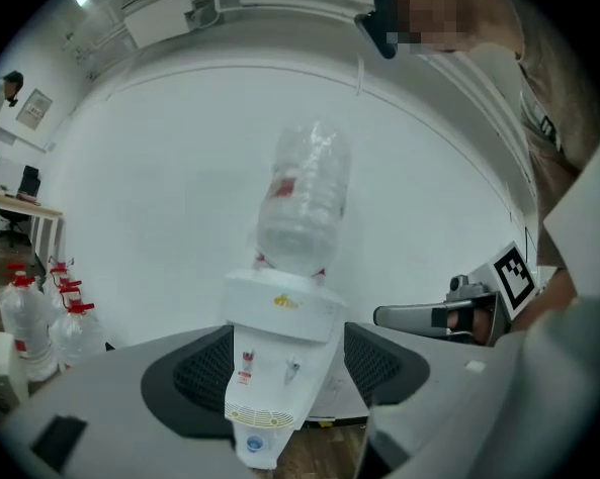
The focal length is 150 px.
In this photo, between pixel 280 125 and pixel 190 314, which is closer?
pixel 190 314

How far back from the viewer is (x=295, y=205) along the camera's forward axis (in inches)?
14.91

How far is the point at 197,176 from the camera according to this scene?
612 millimetres

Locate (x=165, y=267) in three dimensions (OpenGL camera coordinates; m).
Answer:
(-0.606, -0.120, -0.541)

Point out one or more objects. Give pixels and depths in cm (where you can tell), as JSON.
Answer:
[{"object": "cup", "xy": [253, 446]}, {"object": "water dispenser", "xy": [279, 336]}, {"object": "inverted bottle", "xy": [303, 206], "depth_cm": 37.9}, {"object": "spare bottles", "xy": [41, 327]}]

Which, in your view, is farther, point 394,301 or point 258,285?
point 394,301

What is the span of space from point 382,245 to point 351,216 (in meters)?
0.208

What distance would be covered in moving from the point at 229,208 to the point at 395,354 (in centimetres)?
68.5

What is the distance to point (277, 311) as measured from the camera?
0.310 m

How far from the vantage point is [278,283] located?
33.5 cm

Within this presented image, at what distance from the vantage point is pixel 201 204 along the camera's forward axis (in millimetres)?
599

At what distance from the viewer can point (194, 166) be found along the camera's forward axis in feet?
2.022

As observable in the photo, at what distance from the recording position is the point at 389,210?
71.5 centimetres

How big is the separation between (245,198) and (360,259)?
57.6 centimetres

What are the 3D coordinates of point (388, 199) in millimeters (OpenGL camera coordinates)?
(453, 208, -722)

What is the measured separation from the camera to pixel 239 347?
0.317m

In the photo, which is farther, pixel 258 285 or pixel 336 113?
pixel 336 113

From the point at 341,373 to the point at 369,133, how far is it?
1.300 m
